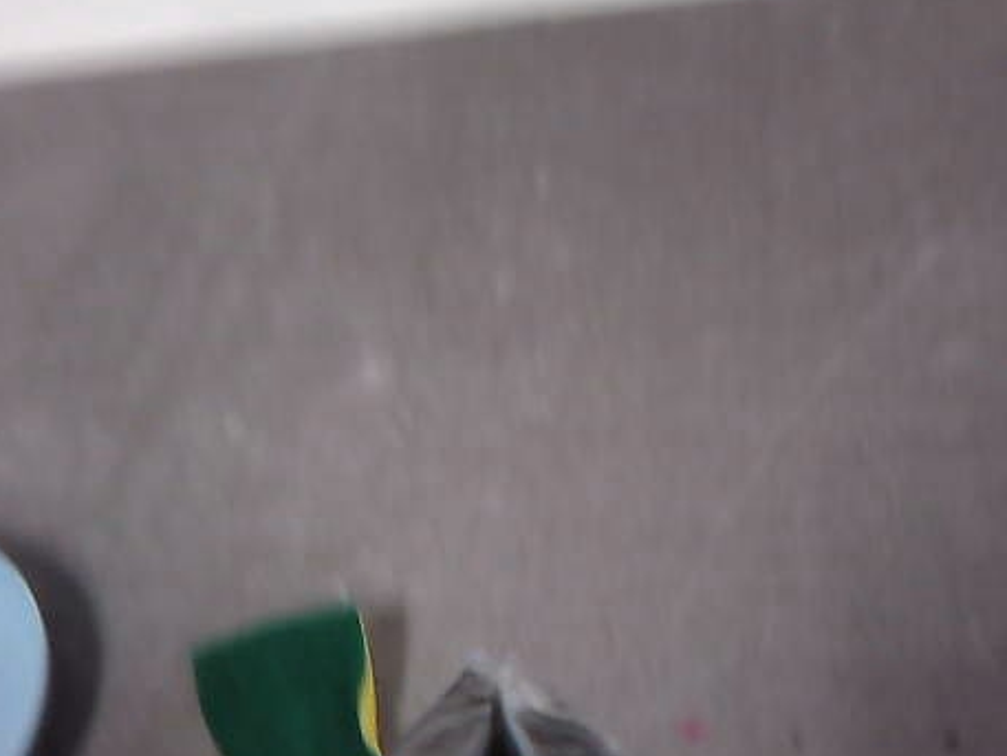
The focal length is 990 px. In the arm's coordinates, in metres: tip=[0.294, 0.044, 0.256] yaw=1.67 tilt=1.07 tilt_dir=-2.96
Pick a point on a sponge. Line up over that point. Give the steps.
Sponge: pixel (289, 732)
Going straight down, the gripper lands: below the image
Gap right in the image ≈ -0.105 m
Gap up in the image ≈ 0.100 m
Image right, in the arm's axes = (cos(yaw), sin(yaw)) = (cos(1.67), sin(1.67)) = (-0.099, 0.995)
Image up, in the arm's axes = (-sin(yaw), cos(yaw)) = (-0.995, -0.099)
Move = gap right × image right + gap up × image up = -0.105 × (-0.099, 0.995) + 0.100 × (-0.995, -0.099) = (-0.089, -0.114) m
New position = tip + move = (0.294, 0.044) + (-0.089, -0.114) = (0.205, -0.070) m
Length of the move = √((-0.089)² + (-0.114)²) = 0.145 m
Already lined up (within 0.02 m)? 0.145 ≥ 0.02, so no
